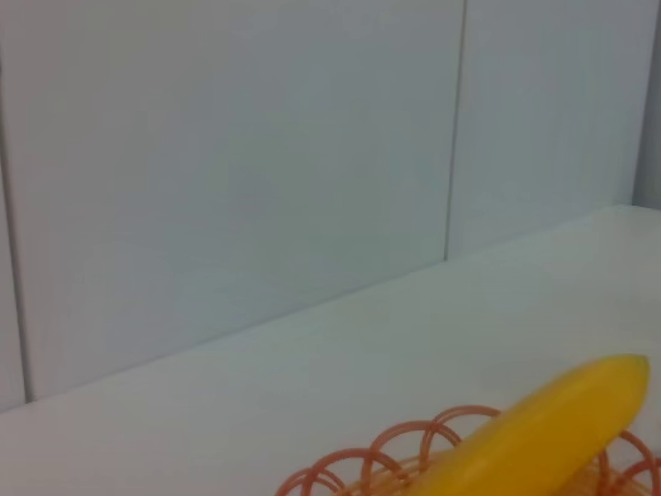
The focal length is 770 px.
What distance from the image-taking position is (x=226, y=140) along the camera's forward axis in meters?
0.481

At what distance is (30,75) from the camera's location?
1.255 feet

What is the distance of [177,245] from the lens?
475 millimetres

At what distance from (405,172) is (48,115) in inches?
12.08

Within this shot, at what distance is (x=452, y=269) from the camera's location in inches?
26.72

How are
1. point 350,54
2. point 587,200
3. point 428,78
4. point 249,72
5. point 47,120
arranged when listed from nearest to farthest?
1. point 47,120
2. point 249,72
3. point 350,54
4. point 428,78
5. point 587,200

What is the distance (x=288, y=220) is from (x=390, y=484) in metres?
0.258

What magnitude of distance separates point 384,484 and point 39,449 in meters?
0.183

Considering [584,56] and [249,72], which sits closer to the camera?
[249,72]

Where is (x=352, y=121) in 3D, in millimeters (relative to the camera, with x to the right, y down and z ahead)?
(16, -92, 560)

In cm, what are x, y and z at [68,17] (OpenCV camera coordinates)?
(-13.3, -11.7, 38.9)

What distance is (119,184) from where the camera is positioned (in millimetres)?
434

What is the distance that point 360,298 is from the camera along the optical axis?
60.3 centimetres

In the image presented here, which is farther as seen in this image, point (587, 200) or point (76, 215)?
point (587, 200)

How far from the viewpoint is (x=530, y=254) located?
73.2cm

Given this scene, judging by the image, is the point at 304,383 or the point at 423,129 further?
the point at 423,129

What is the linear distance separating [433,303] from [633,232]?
326 mm

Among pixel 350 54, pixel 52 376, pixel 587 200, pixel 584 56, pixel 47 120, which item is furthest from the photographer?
pixel 587 200

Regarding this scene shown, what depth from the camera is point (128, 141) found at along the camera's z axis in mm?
431

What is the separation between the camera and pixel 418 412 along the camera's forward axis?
0.436 m

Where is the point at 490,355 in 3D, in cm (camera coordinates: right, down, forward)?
(10.5, 7.1, 51.3)

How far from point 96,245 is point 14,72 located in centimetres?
10.5

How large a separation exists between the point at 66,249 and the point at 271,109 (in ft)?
0.534
